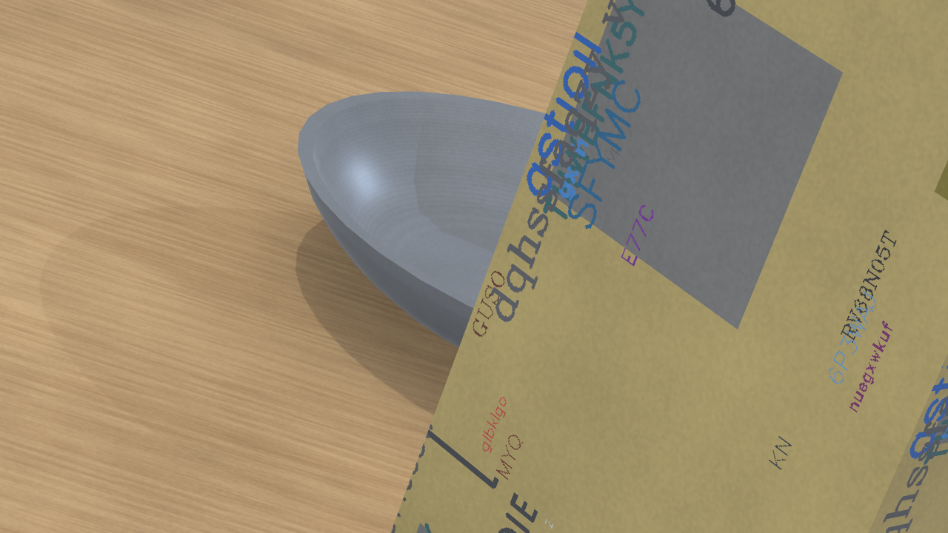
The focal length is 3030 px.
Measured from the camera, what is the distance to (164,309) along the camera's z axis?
53.6cm

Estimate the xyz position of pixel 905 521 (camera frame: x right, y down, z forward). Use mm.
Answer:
(55, 32, 383)

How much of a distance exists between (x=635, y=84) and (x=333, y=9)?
1.030 feet

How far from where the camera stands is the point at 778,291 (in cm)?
38.6

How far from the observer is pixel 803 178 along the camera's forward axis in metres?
0.382

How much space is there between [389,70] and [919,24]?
32.4 centimetres

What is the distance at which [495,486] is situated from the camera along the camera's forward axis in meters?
0.422

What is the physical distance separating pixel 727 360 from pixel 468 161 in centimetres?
22.8

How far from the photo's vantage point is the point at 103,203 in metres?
0.567

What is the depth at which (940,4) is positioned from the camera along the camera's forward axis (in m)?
0.366

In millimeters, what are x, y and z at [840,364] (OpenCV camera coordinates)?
(46, 12, 380)

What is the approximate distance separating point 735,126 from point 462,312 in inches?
5.79

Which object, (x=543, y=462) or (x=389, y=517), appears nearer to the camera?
(x=543, y=462)

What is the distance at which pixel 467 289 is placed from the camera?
57.7 centimetres

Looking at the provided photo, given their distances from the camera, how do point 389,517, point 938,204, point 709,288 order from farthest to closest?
point 389,517
point 709,288
point 938,204

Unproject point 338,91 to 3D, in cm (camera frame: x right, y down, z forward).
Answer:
(-3.0, -3.8, 66.0)

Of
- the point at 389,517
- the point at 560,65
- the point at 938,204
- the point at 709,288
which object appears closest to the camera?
the point at 938,204

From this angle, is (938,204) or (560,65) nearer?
(938,204)

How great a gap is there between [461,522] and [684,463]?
0.043 m

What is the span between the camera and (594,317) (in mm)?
408

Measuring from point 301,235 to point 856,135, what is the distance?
0.224 m

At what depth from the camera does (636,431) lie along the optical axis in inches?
15.89

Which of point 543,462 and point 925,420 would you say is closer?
point 925,420
